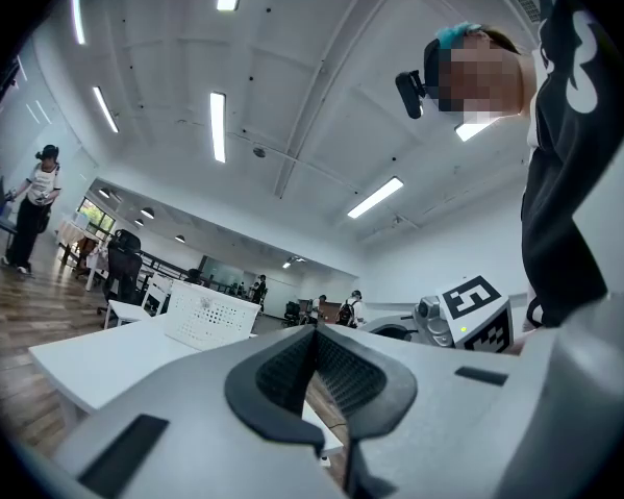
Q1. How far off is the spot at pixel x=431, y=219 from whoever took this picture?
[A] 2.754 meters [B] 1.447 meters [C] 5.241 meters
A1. [A] 2.754 meters

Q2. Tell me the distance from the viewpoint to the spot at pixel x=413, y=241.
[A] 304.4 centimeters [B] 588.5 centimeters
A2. [A] 304.4 centimeters

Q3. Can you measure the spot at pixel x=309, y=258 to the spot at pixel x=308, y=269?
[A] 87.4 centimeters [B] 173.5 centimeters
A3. [B] 173.5 centimeters

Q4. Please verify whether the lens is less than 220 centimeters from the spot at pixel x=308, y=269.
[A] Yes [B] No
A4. [B] No

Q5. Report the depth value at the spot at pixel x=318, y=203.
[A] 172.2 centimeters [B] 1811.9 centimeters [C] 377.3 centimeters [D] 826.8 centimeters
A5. [C] 377.3 centimeters

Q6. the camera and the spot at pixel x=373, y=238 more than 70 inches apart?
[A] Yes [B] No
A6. [A] Yes

